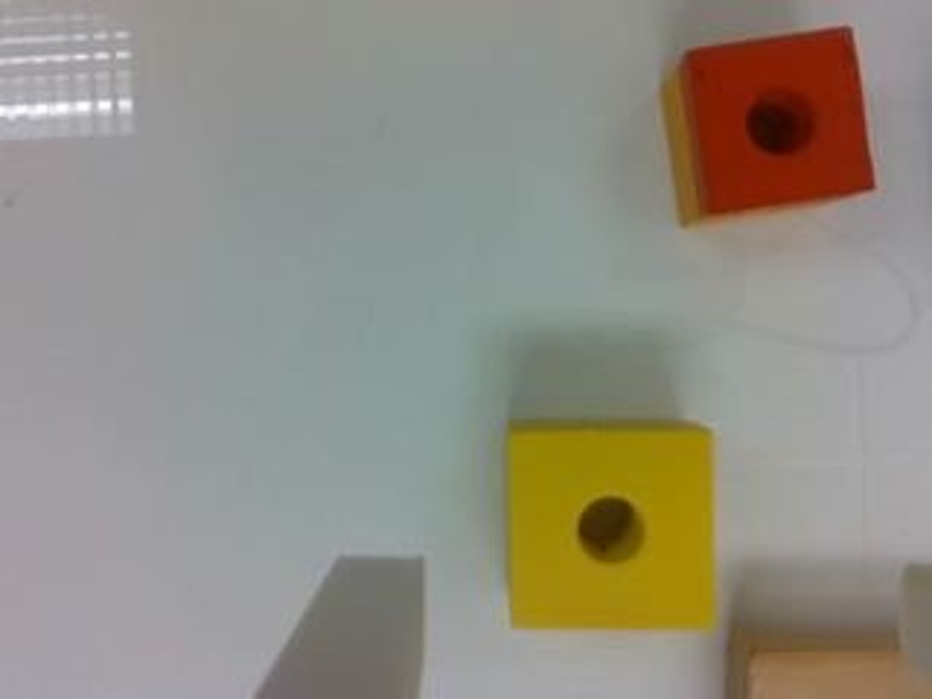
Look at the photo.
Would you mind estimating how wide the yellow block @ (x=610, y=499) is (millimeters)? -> 49 mm.
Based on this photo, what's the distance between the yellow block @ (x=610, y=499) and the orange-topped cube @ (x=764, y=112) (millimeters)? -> 106 mm.
